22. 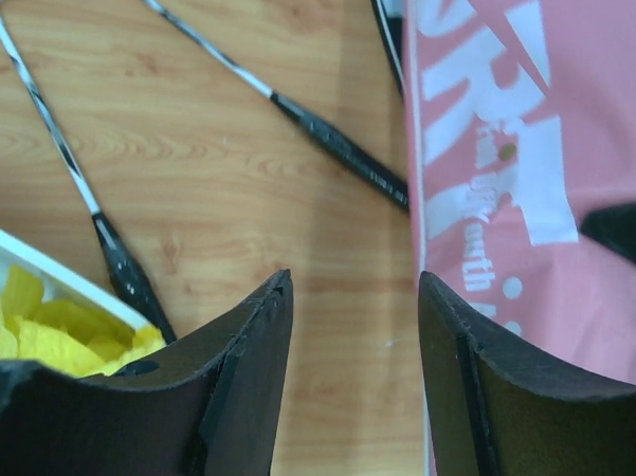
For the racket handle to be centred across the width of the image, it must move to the right.
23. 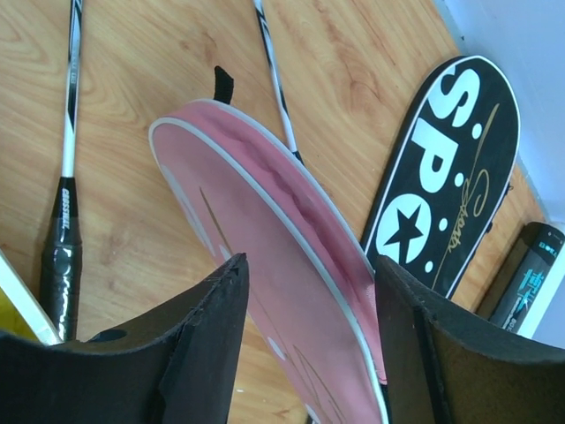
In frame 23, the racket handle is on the left.
